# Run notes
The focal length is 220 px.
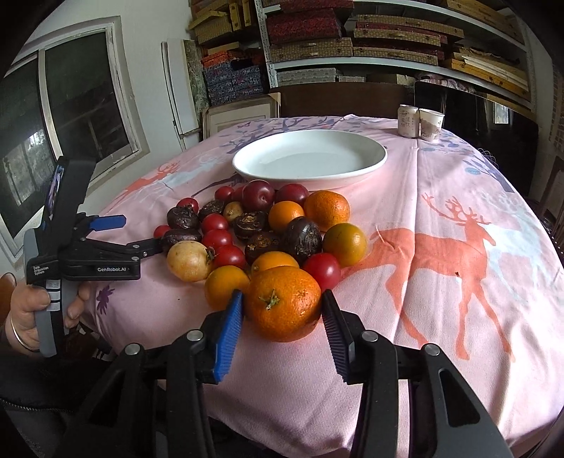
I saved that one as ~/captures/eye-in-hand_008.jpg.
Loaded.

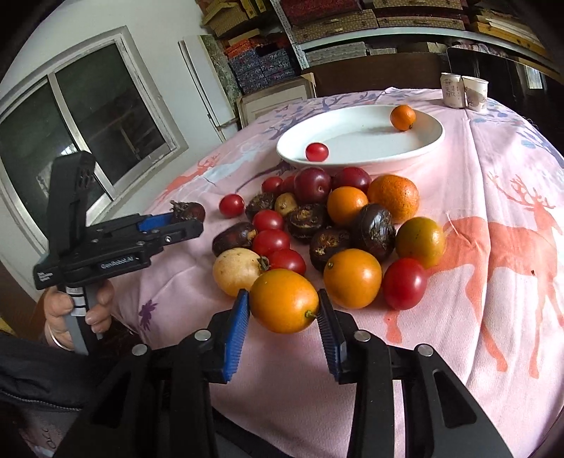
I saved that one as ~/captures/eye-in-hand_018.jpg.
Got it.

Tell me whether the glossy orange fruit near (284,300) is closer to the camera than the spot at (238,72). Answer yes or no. Yes.
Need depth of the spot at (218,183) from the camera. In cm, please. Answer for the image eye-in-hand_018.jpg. That's 38.4 centimeters.
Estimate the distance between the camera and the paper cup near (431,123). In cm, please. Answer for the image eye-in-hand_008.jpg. I'd estimate 40.4 centimeters.
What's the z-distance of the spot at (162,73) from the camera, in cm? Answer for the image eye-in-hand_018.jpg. About 95.9 centimeters from the camera.
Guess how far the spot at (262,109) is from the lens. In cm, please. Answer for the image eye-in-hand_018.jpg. It's roughly 137.0 centimeters from the lens.
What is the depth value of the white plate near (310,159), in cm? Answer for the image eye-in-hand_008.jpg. It's roughly 37.4 centimeters from the lens.
